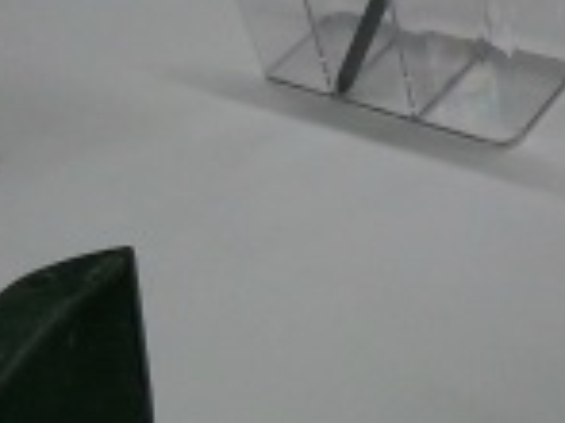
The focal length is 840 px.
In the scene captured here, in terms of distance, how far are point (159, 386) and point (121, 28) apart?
0.233 metres

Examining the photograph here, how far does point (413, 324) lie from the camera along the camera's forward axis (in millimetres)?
252

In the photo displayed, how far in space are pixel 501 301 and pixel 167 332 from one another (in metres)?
0.107

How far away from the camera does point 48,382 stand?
77 millimetres

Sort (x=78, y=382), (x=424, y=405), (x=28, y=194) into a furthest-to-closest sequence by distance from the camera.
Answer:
1. (x=28, y=194)
2. (x=424, y=405)
3. (x=78, y=382)

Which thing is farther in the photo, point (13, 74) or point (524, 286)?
point (13, 74)

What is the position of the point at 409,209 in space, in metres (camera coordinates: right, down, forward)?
(0.045, -0.001, 0.289)

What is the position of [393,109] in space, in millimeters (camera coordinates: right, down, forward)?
(44, -40, 325)

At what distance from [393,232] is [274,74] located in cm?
11.3

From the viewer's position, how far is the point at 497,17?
0.261m

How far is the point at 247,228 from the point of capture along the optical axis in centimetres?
30.5

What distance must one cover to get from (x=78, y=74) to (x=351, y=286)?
0.205 m

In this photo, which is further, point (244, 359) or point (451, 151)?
point (451, 151)

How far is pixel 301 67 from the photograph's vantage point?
346 mm

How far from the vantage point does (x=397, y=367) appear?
0.242m

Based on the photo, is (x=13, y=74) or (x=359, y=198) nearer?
(x=359, y=198)

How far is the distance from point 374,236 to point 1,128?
0.195 meters

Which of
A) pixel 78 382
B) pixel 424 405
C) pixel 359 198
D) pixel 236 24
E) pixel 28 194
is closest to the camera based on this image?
pixel 78 382

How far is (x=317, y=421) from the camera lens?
0.236 metres

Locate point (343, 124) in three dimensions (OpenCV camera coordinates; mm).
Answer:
(25, -34, 335)

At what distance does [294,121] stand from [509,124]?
9.3 centimetres

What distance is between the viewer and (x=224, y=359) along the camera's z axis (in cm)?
26.3

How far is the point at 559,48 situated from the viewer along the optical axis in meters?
0.298
